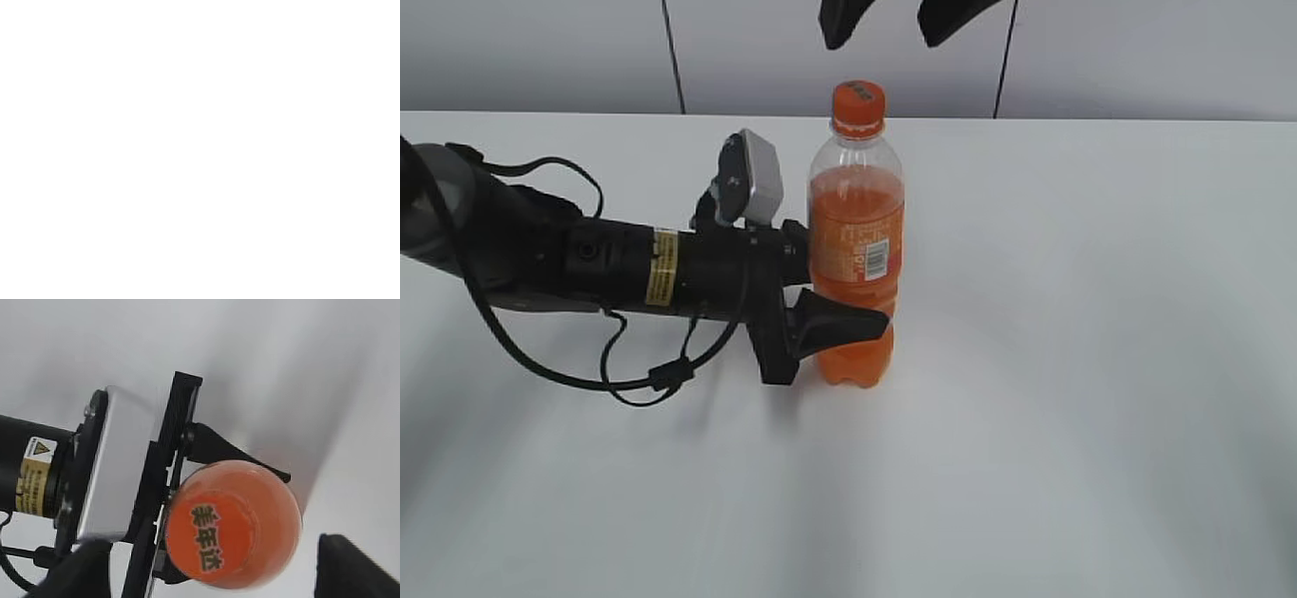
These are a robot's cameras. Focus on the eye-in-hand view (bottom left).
1. sideways offset the cap at (209, 531) vs gripper
Use cm.
left by 0.1
2. How far ahead of the fingertips, along the approach axis, is the cap at (209, 531)? Use cm.
3.0
